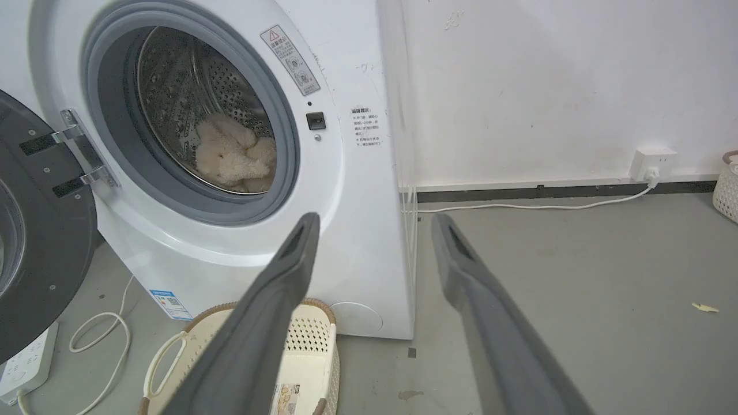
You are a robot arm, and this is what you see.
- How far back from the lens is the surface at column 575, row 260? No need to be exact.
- 69 cm
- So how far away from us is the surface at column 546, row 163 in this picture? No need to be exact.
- 84 cm
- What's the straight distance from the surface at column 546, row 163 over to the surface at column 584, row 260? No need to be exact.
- 30 cm
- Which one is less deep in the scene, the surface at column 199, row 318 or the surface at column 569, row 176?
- The surface at column 199, row 318
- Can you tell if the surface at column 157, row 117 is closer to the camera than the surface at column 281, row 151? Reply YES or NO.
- NO
